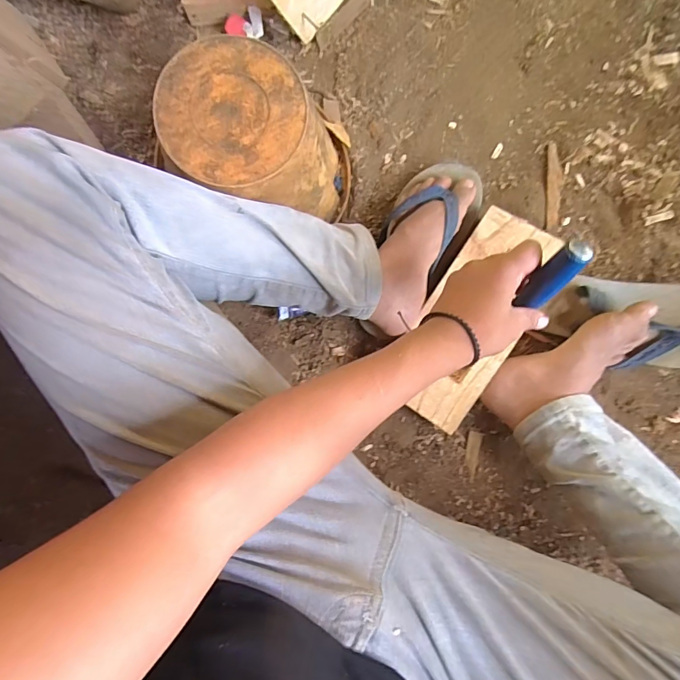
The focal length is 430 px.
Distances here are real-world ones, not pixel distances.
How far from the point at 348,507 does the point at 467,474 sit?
28.7 cm

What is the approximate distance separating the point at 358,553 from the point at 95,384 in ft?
0.739

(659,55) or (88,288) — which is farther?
(659,55)

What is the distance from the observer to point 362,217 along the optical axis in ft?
1.989

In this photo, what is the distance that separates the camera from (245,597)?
0.278m

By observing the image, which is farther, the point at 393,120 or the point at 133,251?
the point at 393,120

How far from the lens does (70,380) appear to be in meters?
0.310

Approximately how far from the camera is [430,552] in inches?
13.13

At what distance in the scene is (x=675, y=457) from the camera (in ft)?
1.792

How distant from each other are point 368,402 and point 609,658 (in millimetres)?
254

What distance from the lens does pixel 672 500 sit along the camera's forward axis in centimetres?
41.9

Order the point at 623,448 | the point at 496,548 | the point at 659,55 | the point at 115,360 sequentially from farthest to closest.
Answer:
the point at 659,55, the point at 623,448, the point at 496,548, the point at 115,360

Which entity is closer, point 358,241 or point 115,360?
point 115,360

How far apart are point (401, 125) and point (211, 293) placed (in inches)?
14.57

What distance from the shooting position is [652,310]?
1.591ft

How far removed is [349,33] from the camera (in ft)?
1.960

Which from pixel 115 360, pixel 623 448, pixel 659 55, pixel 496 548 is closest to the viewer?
pixel 115 360

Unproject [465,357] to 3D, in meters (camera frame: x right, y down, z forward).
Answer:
(0.100, 0.014, 0.341)

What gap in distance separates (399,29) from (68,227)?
20.45 inches

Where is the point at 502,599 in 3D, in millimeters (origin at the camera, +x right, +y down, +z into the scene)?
(124, 198, 327)

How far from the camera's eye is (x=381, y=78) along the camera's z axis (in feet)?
1.958

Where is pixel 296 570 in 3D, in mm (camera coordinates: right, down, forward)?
(-29, 156, 290)

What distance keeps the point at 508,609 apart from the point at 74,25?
88.7 cm
